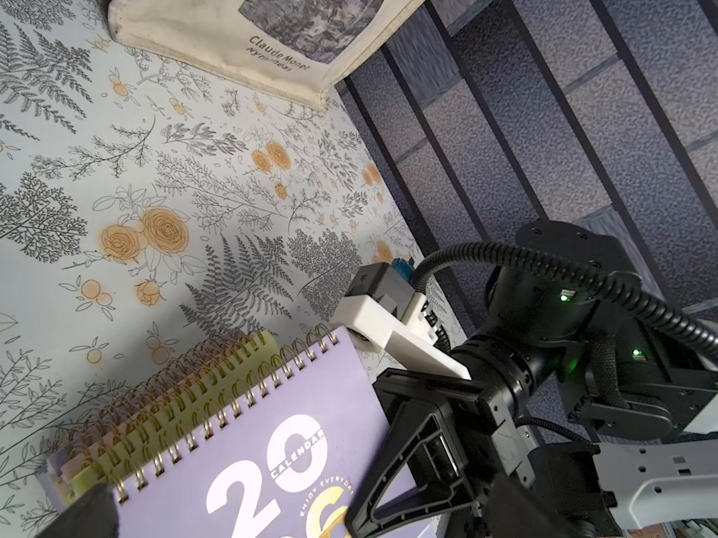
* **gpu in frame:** 0.
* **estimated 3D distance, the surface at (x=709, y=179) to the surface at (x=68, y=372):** 30.5 inches.
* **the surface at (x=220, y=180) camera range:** 14.6 inches.
